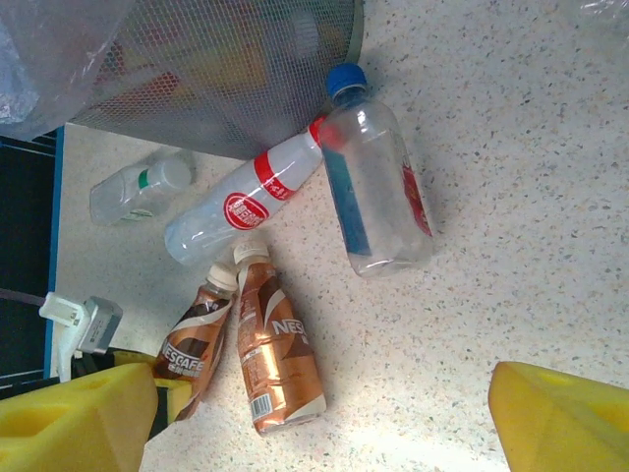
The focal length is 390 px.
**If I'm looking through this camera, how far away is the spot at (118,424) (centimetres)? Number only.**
7.7

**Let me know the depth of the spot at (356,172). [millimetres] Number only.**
254

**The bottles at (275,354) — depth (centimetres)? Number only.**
29.5

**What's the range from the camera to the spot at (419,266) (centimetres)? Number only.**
27.6

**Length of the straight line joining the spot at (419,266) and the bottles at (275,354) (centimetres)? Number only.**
12.7

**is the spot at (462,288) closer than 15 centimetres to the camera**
No.

